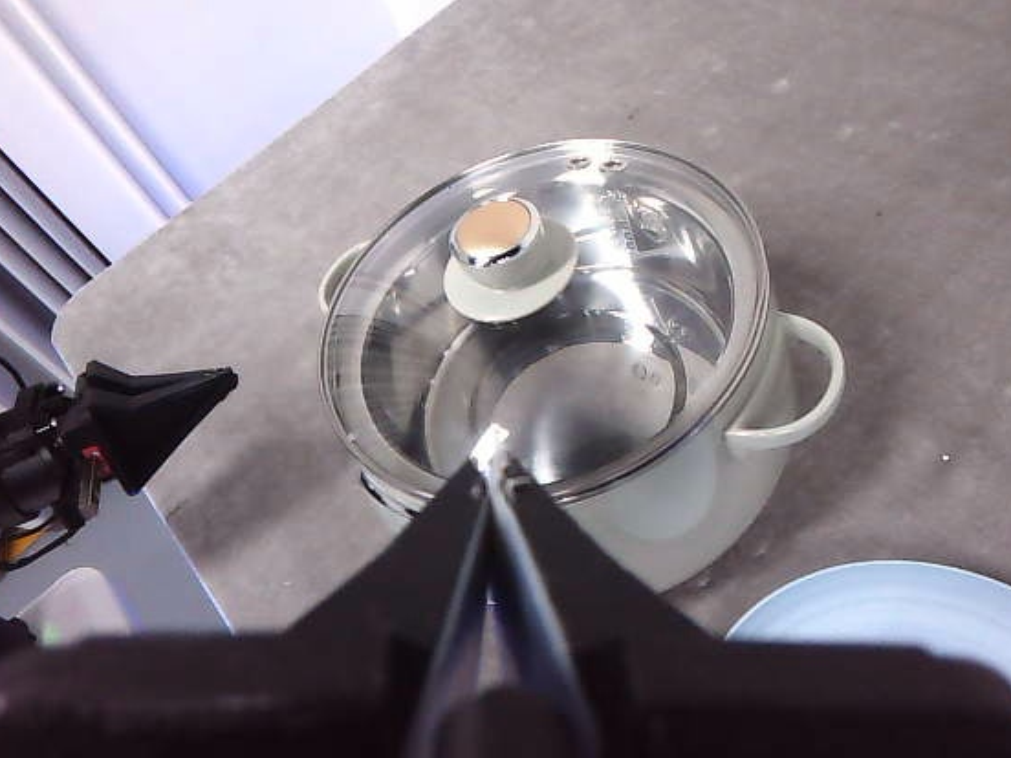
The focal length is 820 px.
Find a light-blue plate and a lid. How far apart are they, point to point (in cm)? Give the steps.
Light-blue plate: at (956, 612), depth: about 38.4 cm
Lid: at (554, 262), depth: about 38.5 cm
Gap across the image: about 24.7 cm
Depth gap = 38.5 - 38.4 = 0.1 cm
Distance = sqrt(gap across the image^2 + depth gap^2) = sqrt(24.7^2 + 0.1^2) = 24.7 cm
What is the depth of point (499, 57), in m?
0.830
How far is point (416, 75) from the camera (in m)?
0.861
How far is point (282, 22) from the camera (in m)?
1.435
